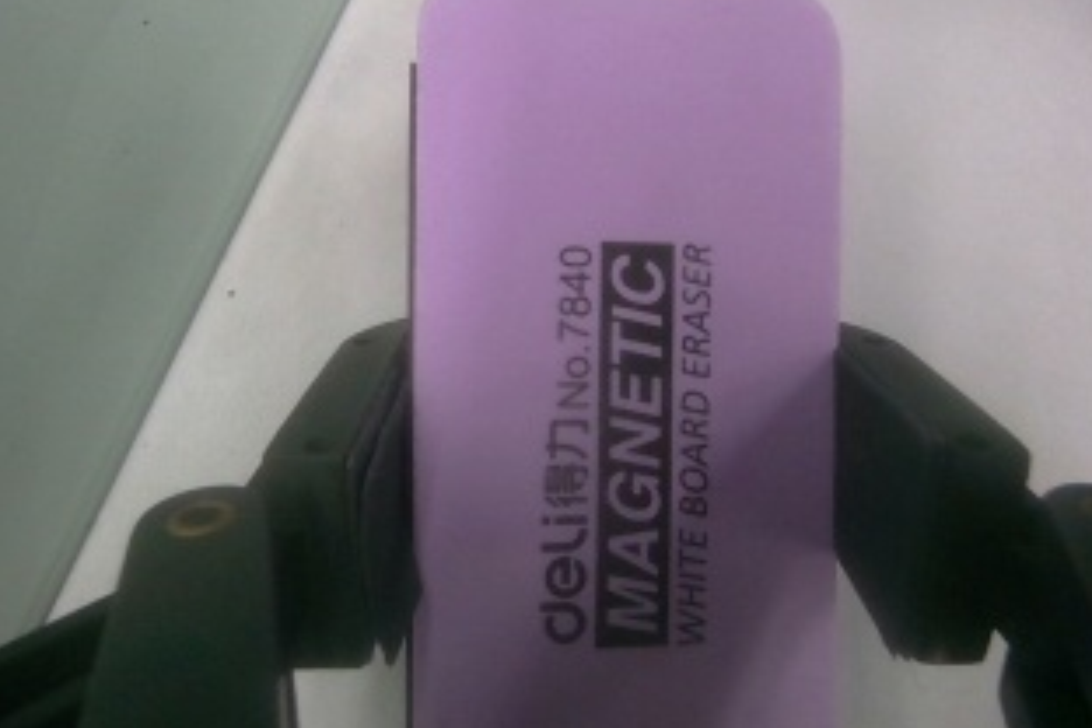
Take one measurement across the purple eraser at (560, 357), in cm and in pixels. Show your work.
Real size ≈ 4.7 cm
Endpoints: (414, 357), (831, 357)
Size in pixels = 831 − 414 = 417 px
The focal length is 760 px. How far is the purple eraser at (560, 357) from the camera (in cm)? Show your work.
Distance from the camera = focal length × real size ÷ size in pixels = 760 × 4.7 ÷ 417 = 8.6 cm
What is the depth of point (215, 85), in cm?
12.3
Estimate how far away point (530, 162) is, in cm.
8.3
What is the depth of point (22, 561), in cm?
10.9
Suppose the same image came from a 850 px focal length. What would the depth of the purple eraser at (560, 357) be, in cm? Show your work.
Distance from the camera = focal length × real size ÷ size in pixels = 850 × 4.7 ÷ 417 = 9.6 cm
